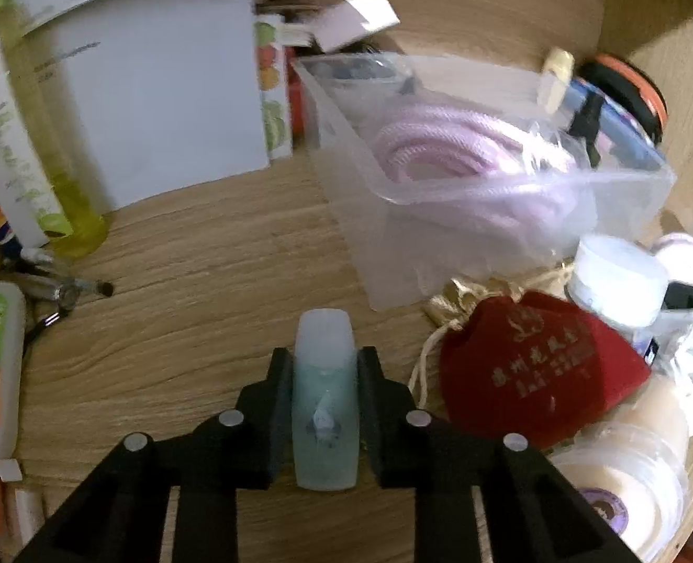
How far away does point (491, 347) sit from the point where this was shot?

Looks like 4 inches.

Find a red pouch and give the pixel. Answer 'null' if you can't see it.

(536, 367)

